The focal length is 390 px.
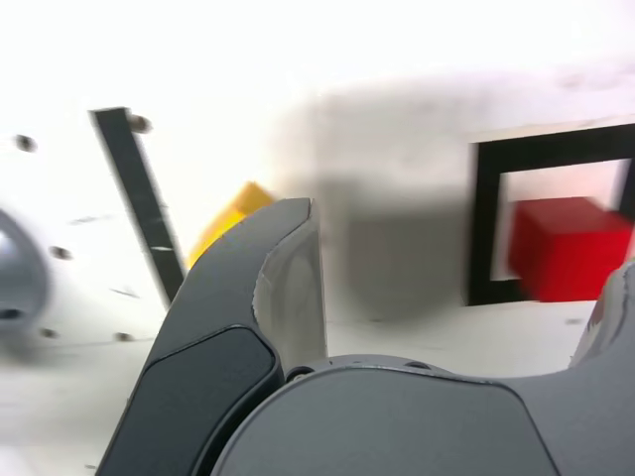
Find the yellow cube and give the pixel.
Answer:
(225, 221)

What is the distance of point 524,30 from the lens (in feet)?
0.571

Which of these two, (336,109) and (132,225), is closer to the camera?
(336,109)

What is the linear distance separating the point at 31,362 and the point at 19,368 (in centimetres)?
1.2

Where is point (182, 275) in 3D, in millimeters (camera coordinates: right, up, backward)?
(-82, -23, -239)

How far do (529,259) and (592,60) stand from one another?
0.322 ft

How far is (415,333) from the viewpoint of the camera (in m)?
0.259

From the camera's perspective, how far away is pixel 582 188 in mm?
209

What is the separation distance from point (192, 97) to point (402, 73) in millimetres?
102

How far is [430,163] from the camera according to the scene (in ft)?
0.668

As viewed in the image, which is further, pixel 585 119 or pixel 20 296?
pixel 20 296

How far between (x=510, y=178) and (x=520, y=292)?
79mm

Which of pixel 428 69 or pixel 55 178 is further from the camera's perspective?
pixel 55 178

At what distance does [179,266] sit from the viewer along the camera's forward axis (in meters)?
0.236

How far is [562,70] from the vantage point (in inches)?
7.16

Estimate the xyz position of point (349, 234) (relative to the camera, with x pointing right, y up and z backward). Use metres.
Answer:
(0.020, 0.002, -0.224)

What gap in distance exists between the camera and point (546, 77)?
183 millimetres

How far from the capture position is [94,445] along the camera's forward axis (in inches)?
12.64
